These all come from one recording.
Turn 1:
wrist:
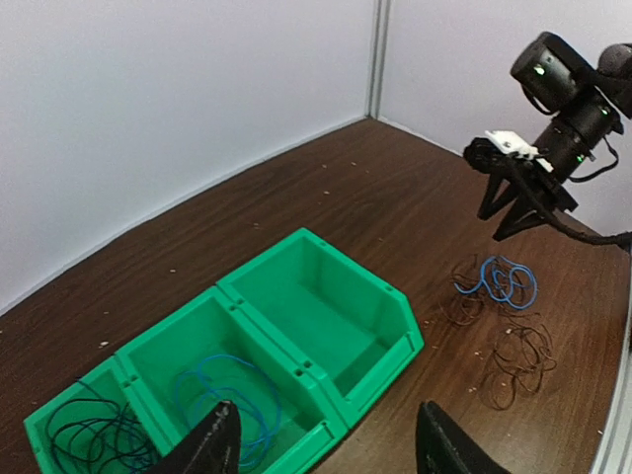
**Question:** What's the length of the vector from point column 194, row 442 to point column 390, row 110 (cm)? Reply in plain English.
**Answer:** Around 88.2 cm, point to point.

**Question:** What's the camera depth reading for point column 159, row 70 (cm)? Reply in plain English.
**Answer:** I'd say 41.1 cm.

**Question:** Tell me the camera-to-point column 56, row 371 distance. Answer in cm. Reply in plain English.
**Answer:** About 30.0 cm.

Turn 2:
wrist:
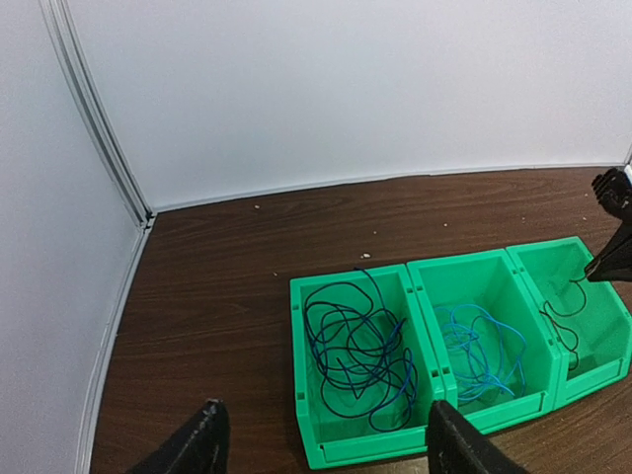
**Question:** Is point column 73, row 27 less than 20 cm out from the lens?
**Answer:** no

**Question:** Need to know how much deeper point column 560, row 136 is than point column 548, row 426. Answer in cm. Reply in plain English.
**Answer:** My estimate is 30.2 cm.

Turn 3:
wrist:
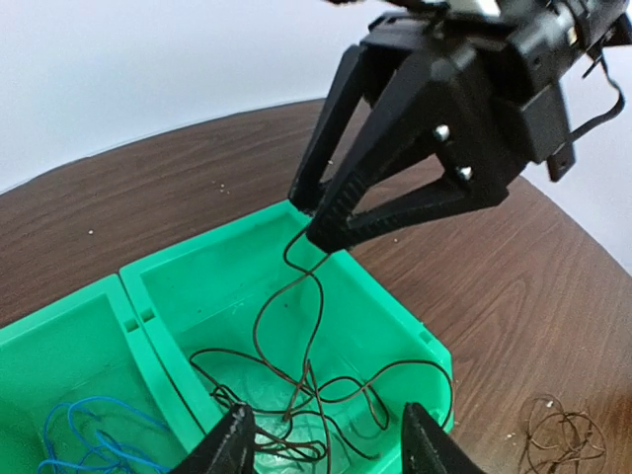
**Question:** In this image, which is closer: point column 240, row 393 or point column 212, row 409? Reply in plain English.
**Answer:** Point column 212, row 409.

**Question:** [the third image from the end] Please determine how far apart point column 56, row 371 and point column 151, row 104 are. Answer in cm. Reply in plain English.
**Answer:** That's roughly 40.2 cm.

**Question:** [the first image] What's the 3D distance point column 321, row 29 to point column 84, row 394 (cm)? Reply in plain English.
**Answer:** About 71.6 cm apart.

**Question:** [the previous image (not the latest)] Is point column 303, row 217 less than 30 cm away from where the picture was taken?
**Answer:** no

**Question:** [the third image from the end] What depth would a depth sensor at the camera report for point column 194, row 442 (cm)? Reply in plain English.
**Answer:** Close to 6.6 cm.

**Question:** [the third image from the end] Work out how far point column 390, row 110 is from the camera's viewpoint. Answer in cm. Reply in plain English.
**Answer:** Maybe 82.0 cm.

